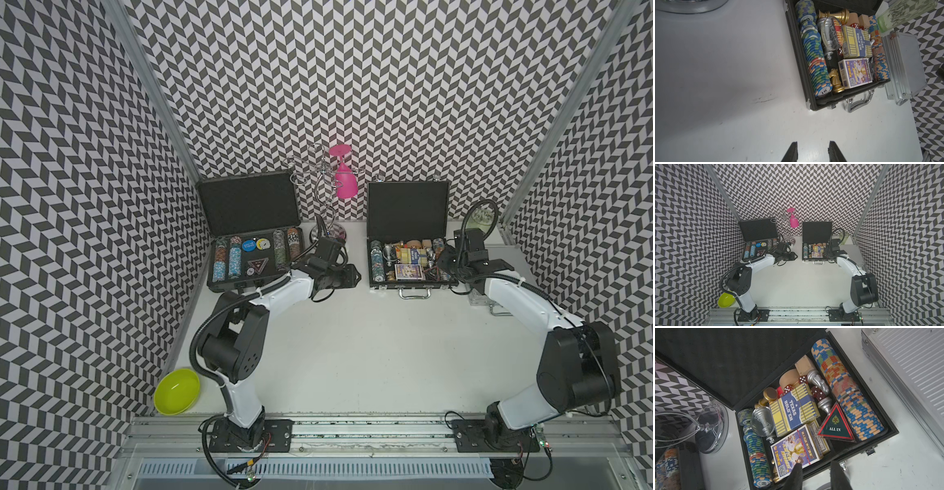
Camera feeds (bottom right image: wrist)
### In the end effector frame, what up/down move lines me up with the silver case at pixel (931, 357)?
Up by 61 millimetres

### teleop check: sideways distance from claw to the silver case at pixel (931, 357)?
Right by 137 millimetres

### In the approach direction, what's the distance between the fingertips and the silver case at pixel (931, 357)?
Around 83 millimetres

